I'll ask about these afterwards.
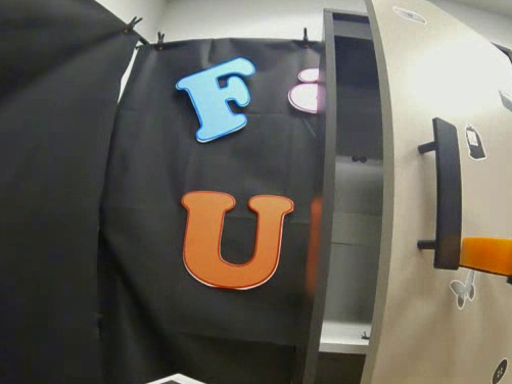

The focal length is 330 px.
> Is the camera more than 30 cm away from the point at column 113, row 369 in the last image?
Yes
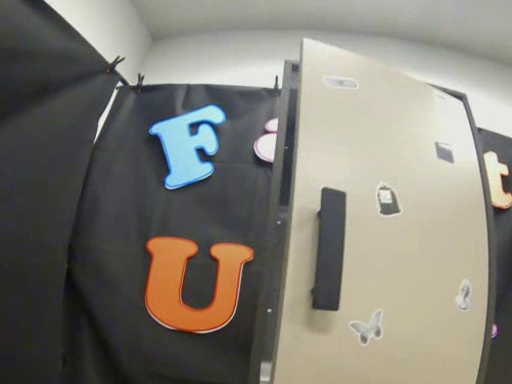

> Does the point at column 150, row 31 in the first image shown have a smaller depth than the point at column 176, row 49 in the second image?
Yes
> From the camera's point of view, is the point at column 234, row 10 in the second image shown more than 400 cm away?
No
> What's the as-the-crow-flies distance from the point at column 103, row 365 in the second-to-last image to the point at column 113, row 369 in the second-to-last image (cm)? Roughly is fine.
~3 cm
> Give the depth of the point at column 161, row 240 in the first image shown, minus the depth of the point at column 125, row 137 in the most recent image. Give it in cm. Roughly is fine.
-21 cm
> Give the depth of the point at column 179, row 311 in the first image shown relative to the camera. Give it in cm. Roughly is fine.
~81 cm
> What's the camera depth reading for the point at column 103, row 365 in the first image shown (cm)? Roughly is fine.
~80 cm
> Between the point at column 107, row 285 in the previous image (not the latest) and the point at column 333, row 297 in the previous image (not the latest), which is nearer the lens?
The point at column 333, row 297 in the previous image (not the latest)
